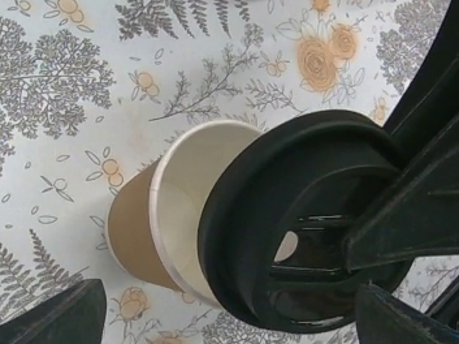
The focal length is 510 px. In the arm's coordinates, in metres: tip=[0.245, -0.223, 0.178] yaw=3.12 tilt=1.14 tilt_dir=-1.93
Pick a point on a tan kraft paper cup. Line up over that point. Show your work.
Tan kraft paper cup: pixel (141, 224)
Spot straight below the gripper: (61, 301)
Gap right in the picture: about 0.008 m
Gap up in the picture: about 0.032 m
Picture right, in the arm's axes = (cos(yaw), sin(yaw)) = (cos(3.12), sin(3.12)) = (-1.000, 0.022)
Picture up, in the arm's axes = (-sin(yaw), cos(yaw)) = (-0.022, -1.000)
Move = gap right * picture right + gap up * picture up = 0.008 * (-1.000, 0.022) + 0.032 * (-0.022, -1.000) = (-0.009, -0.032) m
New position = tip + move = (0.245, -0.223) + (-0.009, -0.032) = (0.236, -0.255) m
Distance to move = sqrt((-0.009)^2 + (-0.032)^2) = 0.033 m
Lined up before the move (within 0.02 m)? 0.033 >= 0.02, so no
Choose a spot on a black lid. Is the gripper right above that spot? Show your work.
Black lid: pixel (304, 181)
Spot straight below the gripper: (61, 301)
Gap right in the picture: about 0.018 m
Gap up in the picture: about 0.033 m
Picture right, in the arm's axes = (cos(yaw), sin(yaw)) = (cos(3.12), sin(3.12)) = (-1.000, 0.022)
Picture up, in the arm's axes = (-sin(yaw), cos(yaw)) = (-0.022, -1.000)
Move = gap right * picture right + gap up * picture up = 0.018 * (-1.000, 0.022) + 0.033 * (-0.022, -1.000) = (-0.019, -0.033) m
New position = tip + move = (0.245, -0.223) + (-0.019, -0.033) = (0.226, -0.256) m
Distance to move = sqrt((-0.019)^2 + (-0.033)^2) = 0.038 m
Lined up (within 0.02 m)? 0.038 >= 0.02, so no
